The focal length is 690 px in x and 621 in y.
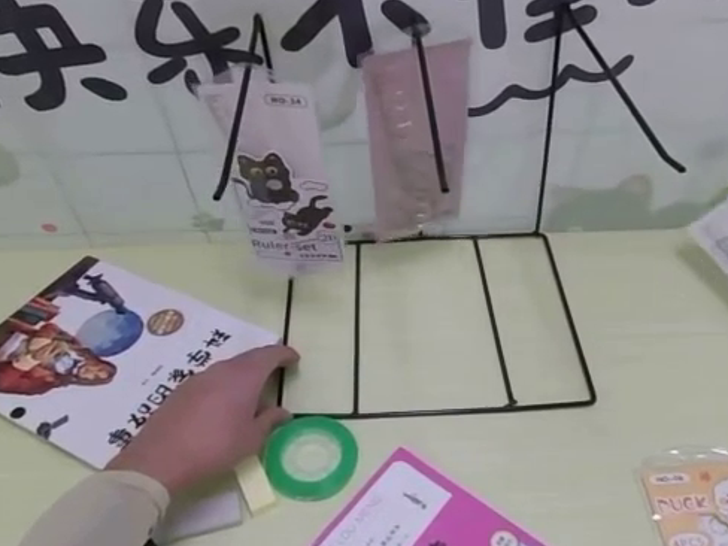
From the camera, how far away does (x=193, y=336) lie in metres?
0.62

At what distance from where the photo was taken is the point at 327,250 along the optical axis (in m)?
0.57

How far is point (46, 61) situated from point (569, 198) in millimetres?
469

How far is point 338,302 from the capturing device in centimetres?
64.4

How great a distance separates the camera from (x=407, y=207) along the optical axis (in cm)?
60.5

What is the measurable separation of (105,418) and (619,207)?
50.0 cm

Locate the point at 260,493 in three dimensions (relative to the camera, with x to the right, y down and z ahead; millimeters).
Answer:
(-72, 172, 523)

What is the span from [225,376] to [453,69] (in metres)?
0.29

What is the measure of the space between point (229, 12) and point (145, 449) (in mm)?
328

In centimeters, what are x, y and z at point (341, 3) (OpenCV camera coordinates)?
(-1.6, -21.6, 48.3)

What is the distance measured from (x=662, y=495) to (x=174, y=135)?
1.589 ft

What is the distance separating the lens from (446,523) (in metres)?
0.49

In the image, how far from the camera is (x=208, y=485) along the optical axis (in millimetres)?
529

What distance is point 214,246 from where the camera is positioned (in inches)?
27.64

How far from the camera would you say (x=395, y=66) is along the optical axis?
1.602 feet

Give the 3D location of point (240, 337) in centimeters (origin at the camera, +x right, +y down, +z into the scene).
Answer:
(-10.6, 6.0, 61.7)

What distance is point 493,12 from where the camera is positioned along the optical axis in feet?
1.57
